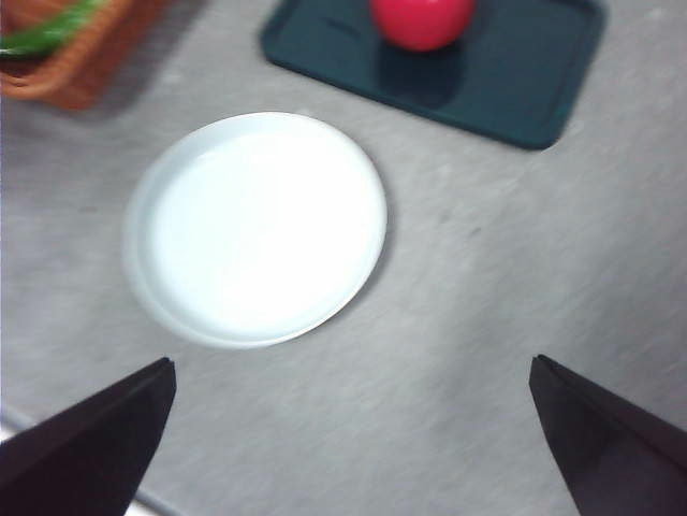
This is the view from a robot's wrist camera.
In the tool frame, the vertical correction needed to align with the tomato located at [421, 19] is 10.5 cm up.
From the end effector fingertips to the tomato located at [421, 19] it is 31.5 cm.
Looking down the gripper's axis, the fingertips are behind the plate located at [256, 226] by 24.1 cm.
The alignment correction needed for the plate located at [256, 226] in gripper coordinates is 7.2 cm left and 3.8 cm down.
